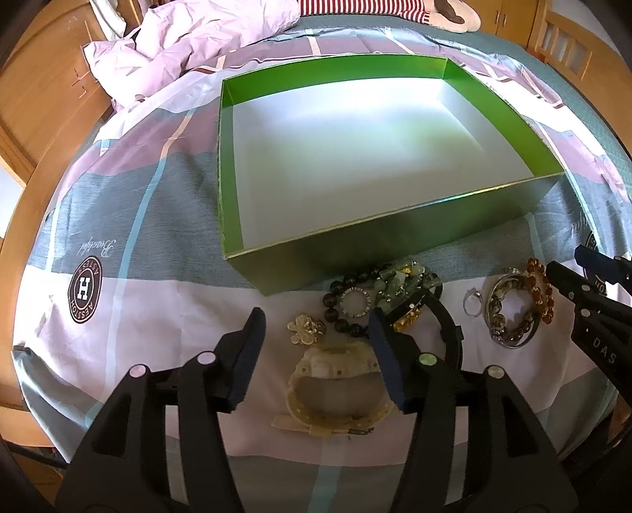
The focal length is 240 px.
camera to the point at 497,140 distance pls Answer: Depth: 191 millimeters.
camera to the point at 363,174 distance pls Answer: Depth: 208 millimeters.
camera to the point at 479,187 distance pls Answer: Depth: 196 millimeters.
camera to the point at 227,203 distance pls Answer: Depth: 130 millimeters.
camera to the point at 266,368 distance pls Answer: Depth: 147 millimeters.
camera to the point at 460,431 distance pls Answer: Depth: 114 millimeters.
